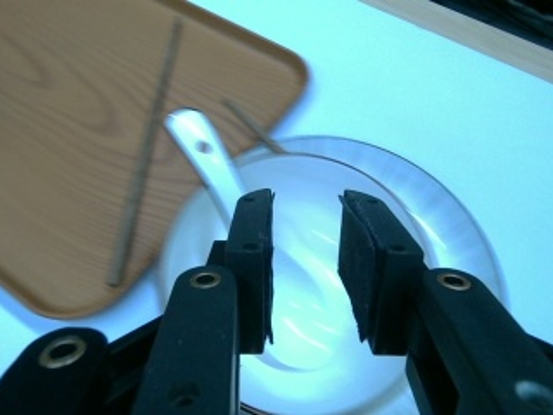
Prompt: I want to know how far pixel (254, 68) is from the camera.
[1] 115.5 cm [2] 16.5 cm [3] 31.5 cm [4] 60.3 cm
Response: 3

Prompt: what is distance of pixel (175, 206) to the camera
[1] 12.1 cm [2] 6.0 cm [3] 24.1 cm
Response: 3

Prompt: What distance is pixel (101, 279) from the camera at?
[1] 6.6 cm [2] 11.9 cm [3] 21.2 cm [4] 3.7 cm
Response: 3

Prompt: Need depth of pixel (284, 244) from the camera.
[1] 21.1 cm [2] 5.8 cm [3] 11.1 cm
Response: 1

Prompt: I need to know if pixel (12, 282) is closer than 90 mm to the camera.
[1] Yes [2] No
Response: 2

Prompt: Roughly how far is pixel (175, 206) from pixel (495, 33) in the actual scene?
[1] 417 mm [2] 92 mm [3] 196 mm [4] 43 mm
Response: 1

